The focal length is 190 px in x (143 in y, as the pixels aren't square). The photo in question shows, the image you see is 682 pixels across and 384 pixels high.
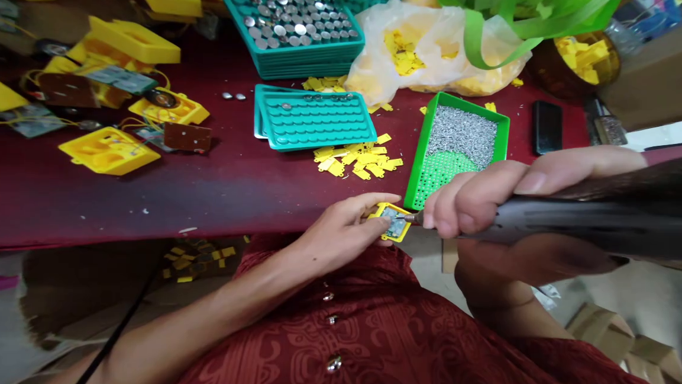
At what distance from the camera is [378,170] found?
0.879 feet

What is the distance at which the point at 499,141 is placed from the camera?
0.931 feet

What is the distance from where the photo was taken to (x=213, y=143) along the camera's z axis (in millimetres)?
248

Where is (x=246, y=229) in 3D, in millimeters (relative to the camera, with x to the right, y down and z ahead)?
(-108, 57, 249)

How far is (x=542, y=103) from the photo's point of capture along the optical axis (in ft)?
1.040

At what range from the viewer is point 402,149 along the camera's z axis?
11.05 inches

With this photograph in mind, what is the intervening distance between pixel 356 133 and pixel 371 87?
0.092 metres

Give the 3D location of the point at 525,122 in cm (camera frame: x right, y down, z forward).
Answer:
(38.3, -19.0, 33.0)

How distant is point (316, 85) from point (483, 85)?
11.14 inches

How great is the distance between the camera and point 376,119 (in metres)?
0.280

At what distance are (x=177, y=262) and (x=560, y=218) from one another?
116.2 centimetres

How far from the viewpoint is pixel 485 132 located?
0.287 metres

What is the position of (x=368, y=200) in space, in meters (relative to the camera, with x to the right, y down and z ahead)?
(0.029, 0.011, 0.193)

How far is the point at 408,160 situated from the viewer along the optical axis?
279 mm

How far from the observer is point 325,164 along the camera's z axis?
0.853 feet
